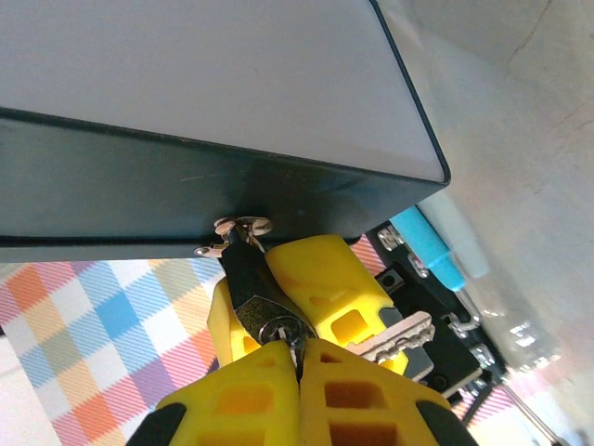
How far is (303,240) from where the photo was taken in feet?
0.42

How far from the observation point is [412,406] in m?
0.06

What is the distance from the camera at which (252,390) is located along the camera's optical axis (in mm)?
71

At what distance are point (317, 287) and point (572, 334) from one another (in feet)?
0.66

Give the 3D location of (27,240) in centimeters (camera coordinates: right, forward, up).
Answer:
(-7.5, 10.2, -0.5)

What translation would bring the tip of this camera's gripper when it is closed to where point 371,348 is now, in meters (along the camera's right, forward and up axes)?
(0.024, 0.025, -0.005)

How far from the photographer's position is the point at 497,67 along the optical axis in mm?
137

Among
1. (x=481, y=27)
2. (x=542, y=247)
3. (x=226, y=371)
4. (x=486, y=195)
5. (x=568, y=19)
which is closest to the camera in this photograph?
(x=226, y=371)

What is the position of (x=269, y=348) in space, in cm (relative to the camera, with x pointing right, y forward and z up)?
(-0.5, 8.4, -2.9)

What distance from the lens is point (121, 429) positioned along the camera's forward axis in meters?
0.83

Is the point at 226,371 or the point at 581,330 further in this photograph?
the point at 581,330

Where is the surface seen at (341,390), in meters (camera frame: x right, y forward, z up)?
(0.010, 0.072, -0.033)

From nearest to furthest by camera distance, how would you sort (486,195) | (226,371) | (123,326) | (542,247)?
(226,371), (542,247), (486,195), (123,326)

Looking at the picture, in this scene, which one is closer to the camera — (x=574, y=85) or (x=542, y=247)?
(x=574, y=85)

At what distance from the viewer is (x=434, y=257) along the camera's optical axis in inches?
16.57

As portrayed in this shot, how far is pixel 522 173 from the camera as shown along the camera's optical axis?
164 millimetres

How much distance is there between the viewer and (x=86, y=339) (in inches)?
33.51

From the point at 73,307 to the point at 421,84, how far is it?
92.4 cm

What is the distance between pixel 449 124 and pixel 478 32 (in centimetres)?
7.8

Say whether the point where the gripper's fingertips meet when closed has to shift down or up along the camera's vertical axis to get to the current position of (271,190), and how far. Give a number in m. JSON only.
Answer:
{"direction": "up", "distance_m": 0.045}

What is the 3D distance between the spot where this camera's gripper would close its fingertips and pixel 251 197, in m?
0.05

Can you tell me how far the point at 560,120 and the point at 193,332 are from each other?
0.80 metres

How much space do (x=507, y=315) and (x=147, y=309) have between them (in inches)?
28.72

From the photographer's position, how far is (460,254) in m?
0.37

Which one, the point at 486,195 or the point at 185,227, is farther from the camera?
the point at 486,195

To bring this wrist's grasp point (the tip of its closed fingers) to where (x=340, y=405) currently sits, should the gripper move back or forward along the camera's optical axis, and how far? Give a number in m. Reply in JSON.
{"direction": "back", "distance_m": 0.021}

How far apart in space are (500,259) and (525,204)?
0.319ft
